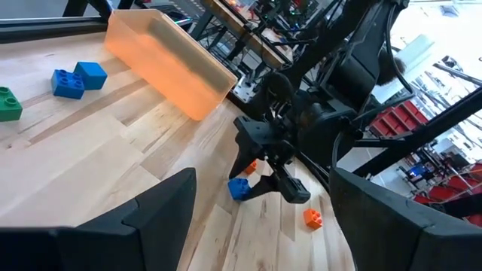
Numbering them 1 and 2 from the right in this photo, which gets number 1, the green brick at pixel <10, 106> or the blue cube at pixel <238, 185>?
the blue cube
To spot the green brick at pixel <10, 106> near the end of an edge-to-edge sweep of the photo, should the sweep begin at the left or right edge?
right
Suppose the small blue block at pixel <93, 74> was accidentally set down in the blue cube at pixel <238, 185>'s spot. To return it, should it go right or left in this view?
left
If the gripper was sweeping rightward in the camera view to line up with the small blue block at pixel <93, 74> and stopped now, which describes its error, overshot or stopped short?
overshot
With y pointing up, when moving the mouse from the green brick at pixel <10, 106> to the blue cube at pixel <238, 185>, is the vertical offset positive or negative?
negative
